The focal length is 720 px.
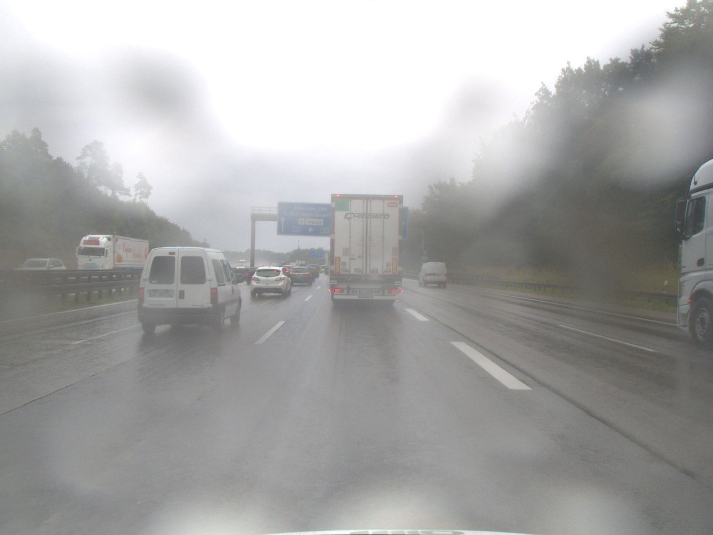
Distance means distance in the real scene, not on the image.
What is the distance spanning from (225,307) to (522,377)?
26.8ft

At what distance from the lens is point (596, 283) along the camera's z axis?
46.6 meters

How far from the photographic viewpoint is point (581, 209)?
7167 centimetres

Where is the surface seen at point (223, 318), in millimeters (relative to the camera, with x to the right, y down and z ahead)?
(-2857, 1041, 15497)

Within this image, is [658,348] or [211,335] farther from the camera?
[211,335]

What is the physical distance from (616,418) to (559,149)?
2646 inches

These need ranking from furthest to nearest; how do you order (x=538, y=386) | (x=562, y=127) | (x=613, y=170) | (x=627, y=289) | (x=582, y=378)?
(x=562, y=127), (x=613, y=170), (x=627, y=289), (x=582, y=378), (x=538, y=386)

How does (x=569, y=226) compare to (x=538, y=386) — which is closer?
(x=538, y=386)

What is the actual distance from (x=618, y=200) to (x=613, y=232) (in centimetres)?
407

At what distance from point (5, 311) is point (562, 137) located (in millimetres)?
60374

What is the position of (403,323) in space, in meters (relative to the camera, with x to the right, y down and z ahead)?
(1.71, 1.92, 25.78)

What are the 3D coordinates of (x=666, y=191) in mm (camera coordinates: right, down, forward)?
(21661, -5062, 49840)

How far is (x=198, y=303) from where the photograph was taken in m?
15.4

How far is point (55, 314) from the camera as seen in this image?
21937mm

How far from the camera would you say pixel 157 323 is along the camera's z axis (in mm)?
15414

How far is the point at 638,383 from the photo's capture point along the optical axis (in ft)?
32.0

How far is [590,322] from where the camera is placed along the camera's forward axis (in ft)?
68.3

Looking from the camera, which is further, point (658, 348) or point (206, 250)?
point (206, 250)

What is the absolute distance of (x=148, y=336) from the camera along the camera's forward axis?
1531 centimetres

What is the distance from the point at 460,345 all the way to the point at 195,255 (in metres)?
5.94

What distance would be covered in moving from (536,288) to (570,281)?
4006 mm

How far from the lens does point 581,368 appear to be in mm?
11316

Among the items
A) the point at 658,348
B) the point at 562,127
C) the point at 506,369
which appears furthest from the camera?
the point at 562,127
